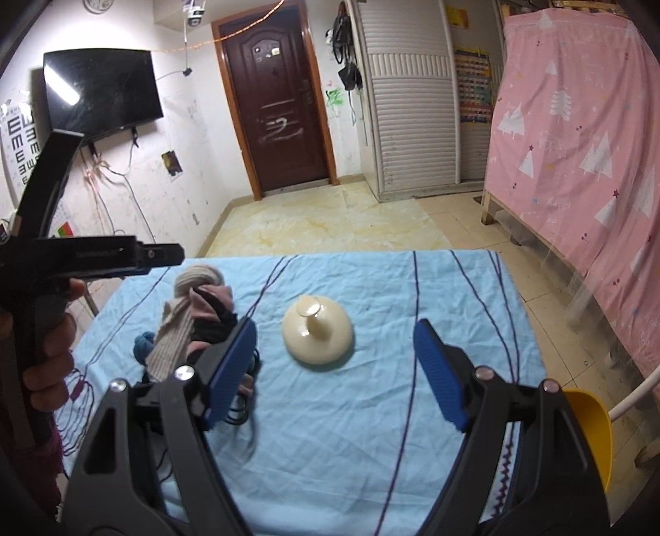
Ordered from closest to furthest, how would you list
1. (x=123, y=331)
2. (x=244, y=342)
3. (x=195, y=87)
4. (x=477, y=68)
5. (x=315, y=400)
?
1. (x=244, y=342)
2. (x=315, y=400)
3. (x=123, y=331)
4. (x=477, y=68)
5. (x=195, y=87)

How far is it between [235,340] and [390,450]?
4.95 inches

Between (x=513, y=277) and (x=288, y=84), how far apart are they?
244.3cm

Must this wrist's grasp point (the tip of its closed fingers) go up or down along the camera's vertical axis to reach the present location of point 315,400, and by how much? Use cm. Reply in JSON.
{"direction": "down", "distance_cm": 6.8}

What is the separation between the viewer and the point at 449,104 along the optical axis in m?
1.579

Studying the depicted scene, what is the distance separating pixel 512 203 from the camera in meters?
1.216

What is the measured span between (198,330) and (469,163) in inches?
93.34

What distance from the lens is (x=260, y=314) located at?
0.813 ft

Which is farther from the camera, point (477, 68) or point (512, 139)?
point (477, 68)

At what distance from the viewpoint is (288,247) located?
1747mm

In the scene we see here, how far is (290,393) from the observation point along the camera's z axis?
6.90 inches

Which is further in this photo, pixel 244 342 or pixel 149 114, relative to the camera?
pixel 149 114

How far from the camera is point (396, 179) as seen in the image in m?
1.962

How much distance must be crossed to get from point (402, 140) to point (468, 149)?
2.133 ft

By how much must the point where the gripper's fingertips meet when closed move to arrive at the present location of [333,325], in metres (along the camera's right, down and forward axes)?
(-0.002, 0.019, 0.080)

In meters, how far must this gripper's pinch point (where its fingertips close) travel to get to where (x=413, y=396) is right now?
0.089

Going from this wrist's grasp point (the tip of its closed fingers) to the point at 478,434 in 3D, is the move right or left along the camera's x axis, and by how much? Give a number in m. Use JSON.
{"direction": "right", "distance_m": 0.036}

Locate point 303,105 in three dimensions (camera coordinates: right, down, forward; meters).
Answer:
(-0.302, -1.508, 2.140)

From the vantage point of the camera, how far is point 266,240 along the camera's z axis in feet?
6.153

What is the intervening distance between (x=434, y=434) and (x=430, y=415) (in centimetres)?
1.6

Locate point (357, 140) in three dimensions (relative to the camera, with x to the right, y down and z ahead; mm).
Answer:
(229, -1163, 2284)

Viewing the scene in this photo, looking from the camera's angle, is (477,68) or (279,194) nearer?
(477,68)

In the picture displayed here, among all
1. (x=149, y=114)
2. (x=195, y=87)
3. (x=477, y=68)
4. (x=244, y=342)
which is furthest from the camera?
(x=195, y=87)

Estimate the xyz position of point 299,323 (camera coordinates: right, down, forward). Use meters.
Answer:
(-0.031, 0.055, 0.216)

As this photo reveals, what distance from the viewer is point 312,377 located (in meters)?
0.186

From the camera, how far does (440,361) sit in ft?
0.269

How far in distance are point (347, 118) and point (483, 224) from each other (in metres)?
1.553
